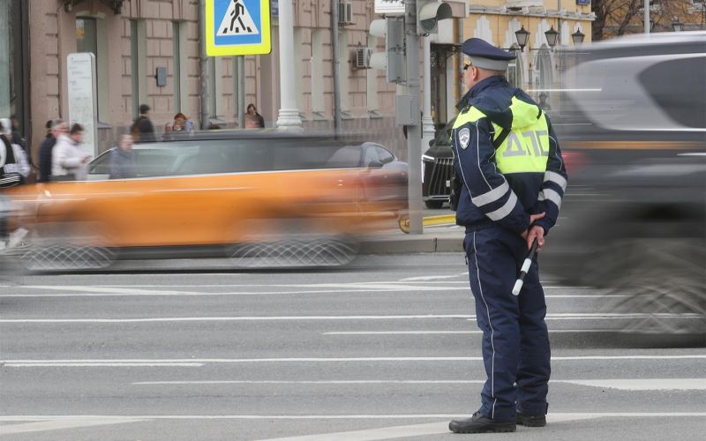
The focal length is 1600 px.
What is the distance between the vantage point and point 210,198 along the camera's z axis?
55.2ft

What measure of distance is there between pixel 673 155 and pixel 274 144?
7.34 m

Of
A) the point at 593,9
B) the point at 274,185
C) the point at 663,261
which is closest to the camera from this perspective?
the point at 663,261

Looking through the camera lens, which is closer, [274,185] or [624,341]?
[624,341]

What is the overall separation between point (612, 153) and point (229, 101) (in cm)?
2573

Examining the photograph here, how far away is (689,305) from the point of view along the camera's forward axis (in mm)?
10133

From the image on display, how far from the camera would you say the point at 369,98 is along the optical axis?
140 feet

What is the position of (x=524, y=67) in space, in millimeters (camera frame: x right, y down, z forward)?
(5665, -5053, 52875)

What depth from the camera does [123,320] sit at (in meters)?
12.5

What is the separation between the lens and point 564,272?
1051cm

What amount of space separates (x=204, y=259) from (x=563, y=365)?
10.3m

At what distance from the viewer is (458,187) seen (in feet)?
24.3

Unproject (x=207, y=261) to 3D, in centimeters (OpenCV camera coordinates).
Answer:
(-174, 49, 1922)

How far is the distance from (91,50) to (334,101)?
9.89 meters

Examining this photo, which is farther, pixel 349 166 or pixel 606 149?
pixel 349 166

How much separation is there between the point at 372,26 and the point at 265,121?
54.9 feet

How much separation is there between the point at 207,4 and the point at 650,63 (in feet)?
40.2

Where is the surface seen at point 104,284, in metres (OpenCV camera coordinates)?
(-2.45, 0.63, 15.83)

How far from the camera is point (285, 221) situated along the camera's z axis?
55.0ft

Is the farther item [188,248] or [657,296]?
[188,248]

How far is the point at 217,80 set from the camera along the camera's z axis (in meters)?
35.3

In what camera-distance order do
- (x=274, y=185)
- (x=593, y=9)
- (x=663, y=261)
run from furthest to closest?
(x=593, y=9), (x=274, y=185), (x=663, y=261)

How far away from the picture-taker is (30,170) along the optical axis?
25.0 m
